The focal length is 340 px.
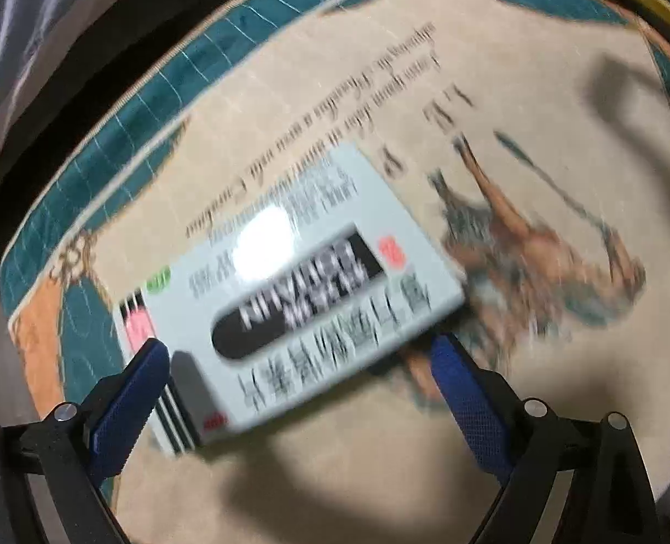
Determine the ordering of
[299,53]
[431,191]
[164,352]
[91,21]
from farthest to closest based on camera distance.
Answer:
[91,21], [299,53], [431,191], [164,352]

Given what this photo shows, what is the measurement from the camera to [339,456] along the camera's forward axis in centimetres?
11.5

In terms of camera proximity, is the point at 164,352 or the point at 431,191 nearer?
the point at 164,352

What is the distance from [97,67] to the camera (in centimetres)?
31.8

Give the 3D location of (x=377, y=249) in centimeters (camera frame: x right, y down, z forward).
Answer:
(1.4, -0.7, 11.0)

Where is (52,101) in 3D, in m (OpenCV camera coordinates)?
(-0.408, -0.245, 0.314)

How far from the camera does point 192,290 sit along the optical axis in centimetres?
11.8

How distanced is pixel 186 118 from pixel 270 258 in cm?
10.8

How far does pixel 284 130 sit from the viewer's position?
14.6 centimetres

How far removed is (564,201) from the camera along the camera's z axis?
11.8 cm

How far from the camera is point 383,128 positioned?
0.452 feet

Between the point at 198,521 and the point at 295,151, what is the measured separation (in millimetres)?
178

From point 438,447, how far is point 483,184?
104 millimetres

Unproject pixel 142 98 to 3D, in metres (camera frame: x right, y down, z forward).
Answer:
(-0.115, -0.104, 0.160)

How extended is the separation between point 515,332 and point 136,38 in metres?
0.512

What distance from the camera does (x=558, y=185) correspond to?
0.119m

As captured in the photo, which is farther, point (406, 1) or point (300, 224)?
point (406, 1)

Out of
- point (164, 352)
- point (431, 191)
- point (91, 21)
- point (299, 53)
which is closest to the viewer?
point (164, 352)

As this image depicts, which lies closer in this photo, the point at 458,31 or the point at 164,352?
the point at 164,352

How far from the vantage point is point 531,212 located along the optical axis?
12.0 cm

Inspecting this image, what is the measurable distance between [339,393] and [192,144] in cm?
13.9

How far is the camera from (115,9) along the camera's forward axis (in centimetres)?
24.9

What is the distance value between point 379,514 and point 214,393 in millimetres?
80
